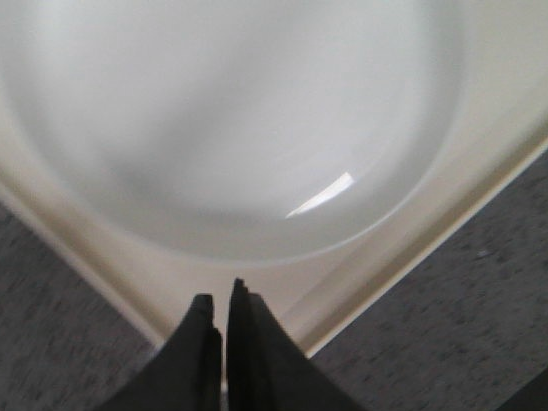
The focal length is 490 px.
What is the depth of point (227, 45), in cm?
20.5
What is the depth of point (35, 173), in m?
0.213
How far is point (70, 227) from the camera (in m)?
0.214
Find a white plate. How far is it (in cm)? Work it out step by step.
Pixel: (250, 130)
Edges: (25, 131), (448, 131)
Apparent size = 448 − 25 = 423 px
Physical size ≈ 16.6 cm
Distance = focal length × physical size / apparent size = 490 × 16.6 / 423 = 19.2 cm
